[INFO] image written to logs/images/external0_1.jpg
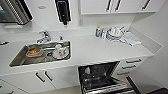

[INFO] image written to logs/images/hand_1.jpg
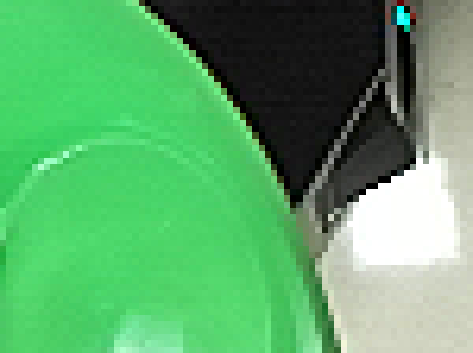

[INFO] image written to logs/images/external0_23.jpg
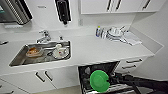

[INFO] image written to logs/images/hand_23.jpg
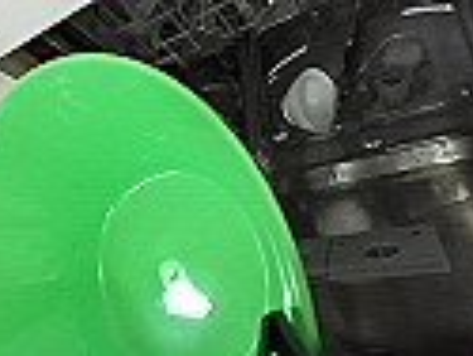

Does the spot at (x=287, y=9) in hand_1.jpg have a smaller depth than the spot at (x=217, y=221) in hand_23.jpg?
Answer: no
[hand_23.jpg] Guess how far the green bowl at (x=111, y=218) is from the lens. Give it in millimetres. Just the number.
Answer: 205
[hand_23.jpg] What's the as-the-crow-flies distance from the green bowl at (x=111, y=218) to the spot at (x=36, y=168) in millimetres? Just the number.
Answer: 49
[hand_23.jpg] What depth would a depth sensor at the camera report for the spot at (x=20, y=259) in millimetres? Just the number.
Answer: 194
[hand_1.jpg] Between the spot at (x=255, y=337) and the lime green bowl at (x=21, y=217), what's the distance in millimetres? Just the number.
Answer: 86
